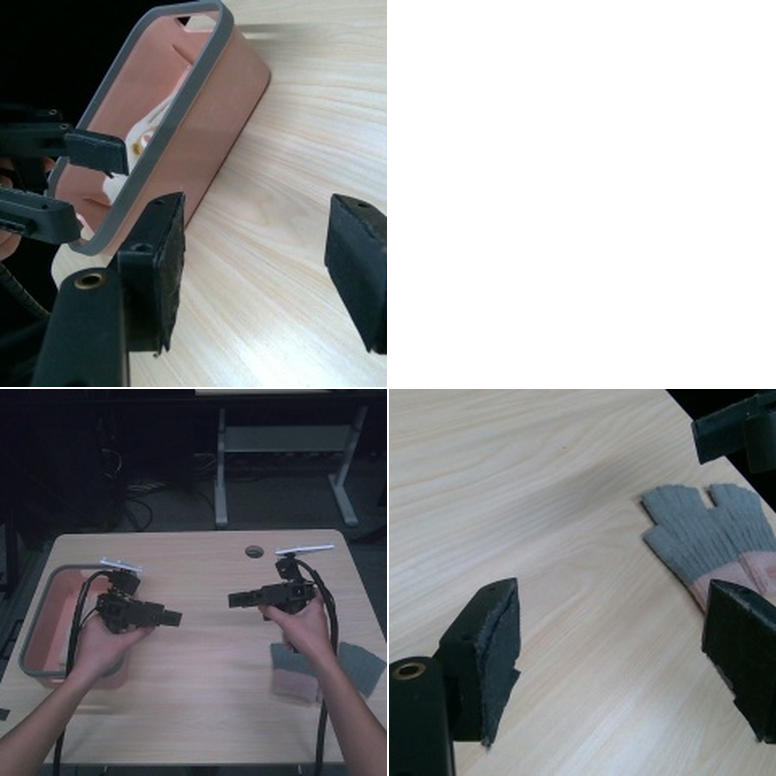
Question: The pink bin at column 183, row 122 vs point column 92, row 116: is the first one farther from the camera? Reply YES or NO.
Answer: NO.

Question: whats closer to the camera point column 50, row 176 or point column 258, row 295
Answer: Point column 258, row 295.

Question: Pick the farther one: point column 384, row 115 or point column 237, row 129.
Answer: Point column 237, row 129.

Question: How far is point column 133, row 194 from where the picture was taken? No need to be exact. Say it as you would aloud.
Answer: Thirty-one centimetres.

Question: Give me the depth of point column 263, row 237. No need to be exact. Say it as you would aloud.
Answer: Twenty-nine centimetres.

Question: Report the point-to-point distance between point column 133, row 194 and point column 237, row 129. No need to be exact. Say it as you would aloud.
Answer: Thirteen centimetres.

